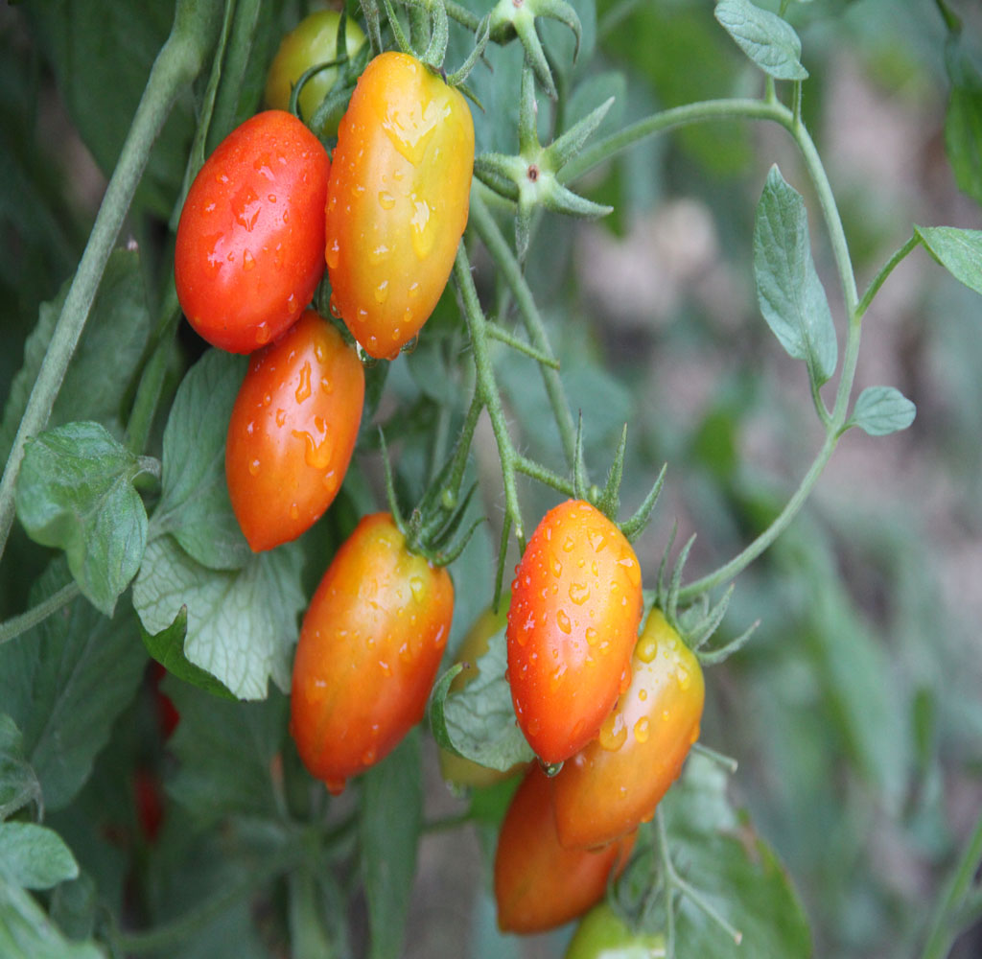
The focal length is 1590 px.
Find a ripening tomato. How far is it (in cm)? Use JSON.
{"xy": [396, 199], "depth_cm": 25.0}
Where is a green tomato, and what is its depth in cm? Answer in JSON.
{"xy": [309, 56], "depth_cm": 29.7}
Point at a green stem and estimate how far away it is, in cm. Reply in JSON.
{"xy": [489, 385], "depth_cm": 27.7}
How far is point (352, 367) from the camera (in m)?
0.28
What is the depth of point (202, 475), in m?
0.29
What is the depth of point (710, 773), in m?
0.36
